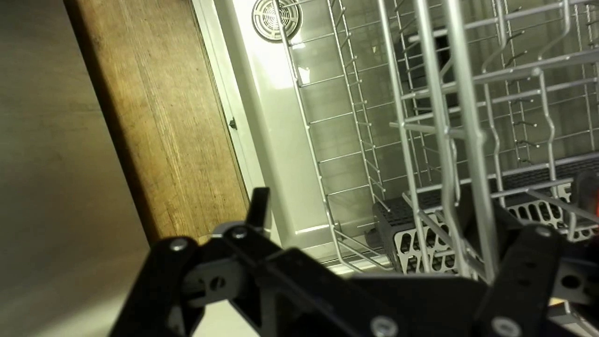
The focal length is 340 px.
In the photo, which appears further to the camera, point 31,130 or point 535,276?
point 31,130

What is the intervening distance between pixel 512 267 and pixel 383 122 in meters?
0.541

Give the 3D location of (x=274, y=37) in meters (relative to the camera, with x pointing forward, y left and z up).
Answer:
(0.600, 0.047, 0.230)

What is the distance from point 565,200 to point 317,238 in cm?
38.7

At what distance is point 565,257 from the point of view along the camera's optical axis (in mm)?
112

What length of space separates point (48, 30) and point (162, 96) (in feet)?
0.766

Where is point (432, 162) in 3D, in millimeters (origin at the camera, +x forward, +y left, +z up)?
(622, -237, 12)

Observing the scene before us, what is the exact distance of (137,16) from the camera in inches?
30.40

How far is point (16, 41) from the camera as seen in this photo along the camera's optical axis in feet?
1.836

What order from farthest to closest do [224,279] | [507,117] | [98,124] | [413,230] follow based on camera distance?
[98,124] > [507,117] > [413,230] > [224,279]

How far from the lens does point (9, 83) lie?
528 mm

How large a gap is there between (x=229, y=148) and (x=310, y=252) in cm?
32.5

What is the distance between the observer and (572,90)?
1.921 ft

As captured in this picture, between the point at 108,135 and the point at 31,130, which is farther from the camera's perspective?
the point at 108,135

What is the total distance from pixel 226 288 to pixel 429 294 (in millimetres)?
64

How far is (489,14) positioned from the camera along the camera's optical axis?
22.79 inches

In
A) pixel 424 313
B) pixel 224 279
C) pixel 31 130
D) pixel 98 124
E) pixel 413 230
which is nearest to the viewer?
pixel 424 313

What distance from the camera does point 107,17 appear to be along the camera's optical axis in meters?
0.774

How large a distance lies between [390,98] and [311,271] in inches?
22.13

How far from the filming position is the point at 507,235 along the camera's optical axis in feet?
0.412

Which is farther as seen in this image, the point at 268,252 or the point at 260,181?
the point at 260,181

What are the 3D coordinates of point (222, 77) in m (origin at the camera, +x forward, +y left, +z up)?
(0.590, 0.135, 0.157)

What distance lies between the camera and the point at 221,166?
822 mm
